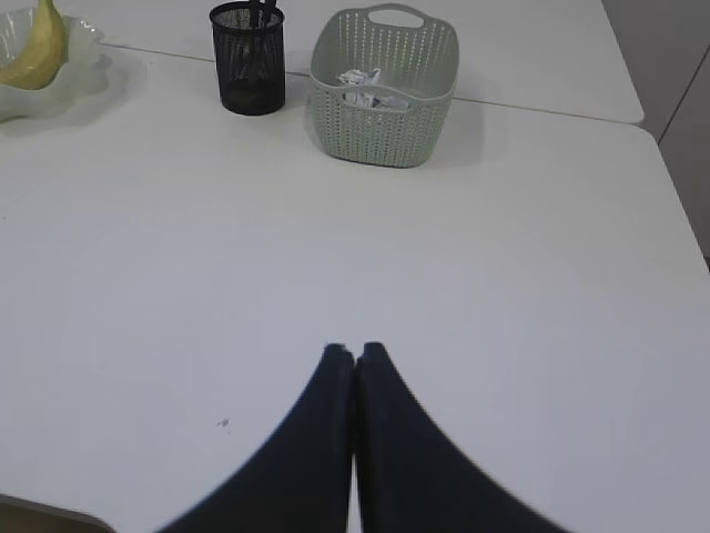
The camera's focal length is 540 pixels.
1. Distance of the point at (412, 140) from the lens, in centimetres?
Around 56.1 centimetres
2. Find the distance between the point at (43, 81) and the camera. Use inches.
Around 25.7 inches
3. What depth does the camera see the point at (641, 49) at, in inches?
Around 46.4 inches
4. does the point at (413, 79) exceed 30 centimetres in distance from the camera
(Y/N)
Y
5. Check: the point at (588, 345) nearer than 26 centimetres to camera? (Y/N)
N
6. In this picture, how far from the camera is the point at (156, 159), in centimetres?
Around 57.6 centimetres
